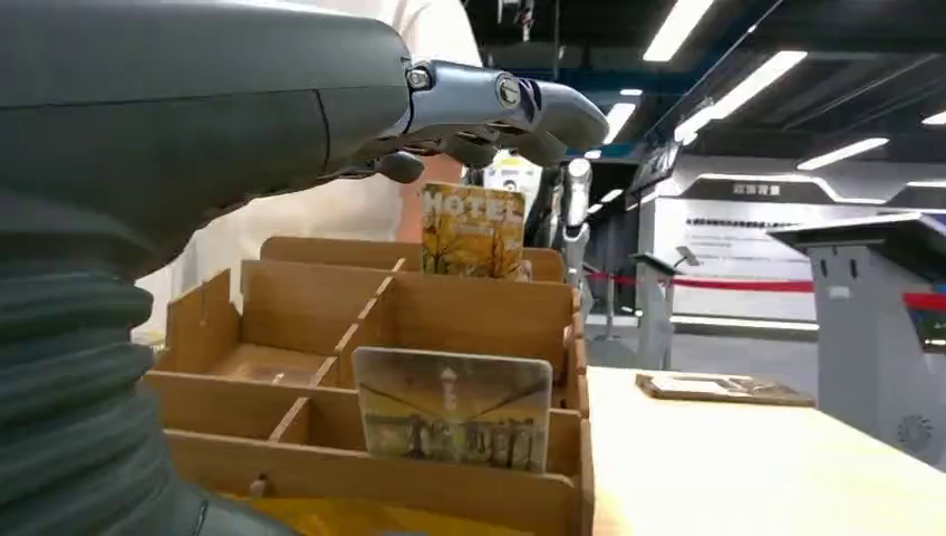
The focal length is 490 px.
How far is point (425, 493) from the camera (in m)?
0.141
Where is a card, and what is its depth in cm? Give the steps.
Location: (454, 407)
Edges: (358, 399), (549, 417)
Span in the image = √((549 − 358)² + (417 − 399)²) = 192 px
Physical span ≈ 5.4 cm
Distance from the camera = focal length × physical span ÷ span in the image = 490 × 5.4 ÷ 192 = 13.8 cm
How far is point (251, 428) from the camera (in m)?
0.177
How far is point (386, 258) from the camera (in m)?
0.295
